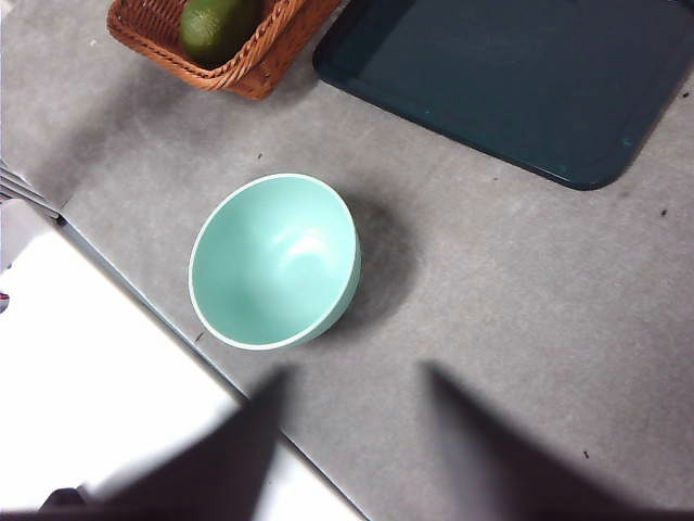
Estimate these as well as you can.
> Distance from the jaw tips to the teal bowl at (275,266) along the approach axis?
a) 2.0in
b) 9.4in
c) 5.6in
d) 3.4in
b
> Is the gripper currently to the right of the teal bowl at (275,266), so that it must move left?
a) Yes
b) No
a
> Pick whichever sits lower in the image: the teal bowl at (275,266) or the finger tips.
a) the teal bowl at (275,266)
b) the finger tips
b
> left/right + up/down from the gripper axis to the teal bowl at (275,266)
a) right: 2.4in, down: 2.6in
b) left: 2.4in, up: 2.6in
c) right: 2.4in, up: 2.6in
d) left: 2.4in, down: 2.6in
d
